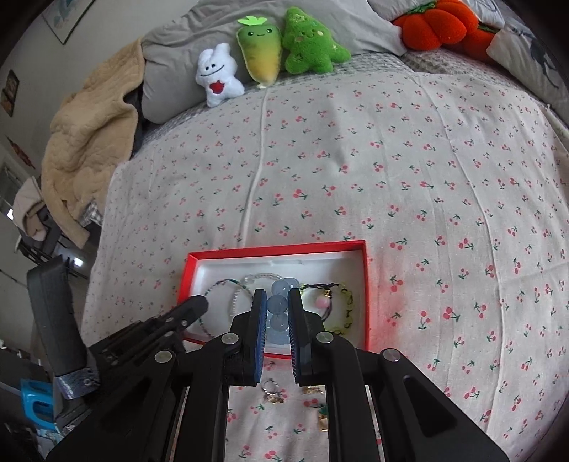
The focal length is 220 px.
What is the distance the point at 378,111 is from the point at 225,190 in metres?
0.273

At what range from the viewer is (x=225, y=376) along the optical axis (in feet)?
0.207

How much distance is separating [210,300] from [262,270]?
0.065 meters

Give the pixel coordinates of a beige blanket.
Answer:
[85, 135]

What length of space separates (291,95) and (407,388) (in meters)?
0.426

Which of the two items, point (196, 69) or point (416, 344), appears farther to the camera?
point (196, 69)

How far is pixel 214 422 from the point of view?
4.1cm

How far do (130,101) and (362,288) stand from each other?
978 millimetres

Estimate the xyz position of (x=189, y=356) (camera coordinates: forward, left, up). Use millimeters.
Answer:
(71, 34, -45)

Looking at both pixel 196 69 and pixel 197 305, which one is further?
pixel 196 69

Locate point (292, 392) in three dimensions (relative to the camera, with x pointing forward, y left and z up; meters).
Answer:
(0.173, -0.013, -0.146)

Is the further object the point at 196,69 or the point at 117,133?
the point at 117,133

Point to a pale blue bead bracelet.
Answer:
(279, 306)

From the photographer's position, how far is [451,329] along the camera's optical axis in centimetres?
14.0

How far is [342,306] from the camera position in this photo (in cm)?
16.5

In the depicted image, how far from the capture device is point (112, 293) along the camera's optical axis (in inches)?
13.59

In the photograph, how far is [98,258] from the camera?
0.508m

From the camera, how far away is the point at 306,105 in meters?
0.318

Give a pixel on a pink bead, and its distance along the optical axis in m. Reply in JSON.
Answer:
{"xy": [322, 302], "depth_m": 0.174}

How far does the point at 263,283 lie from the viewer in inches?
7.97
